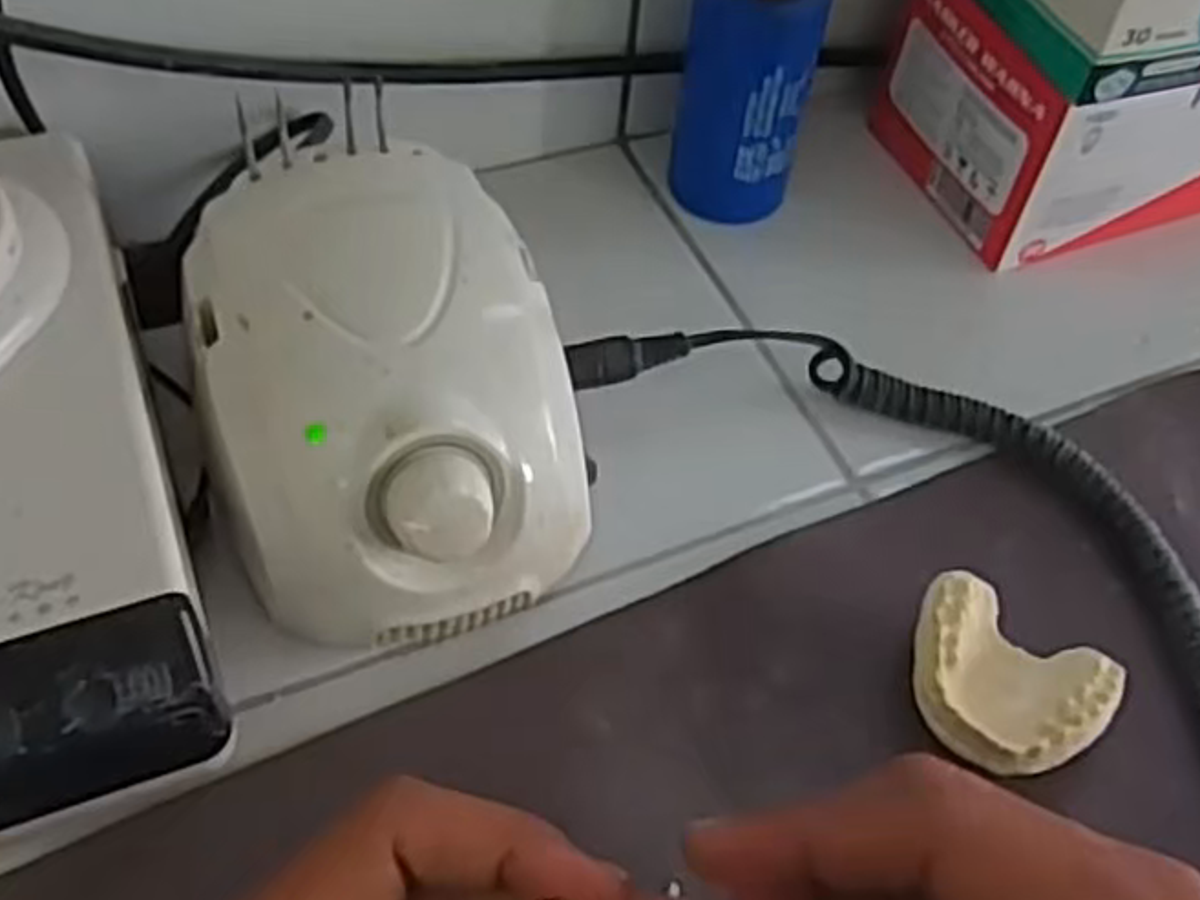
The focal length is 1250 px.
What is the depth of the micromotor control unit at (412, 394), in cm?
38.5
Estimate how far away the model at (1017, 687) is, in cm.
37.0
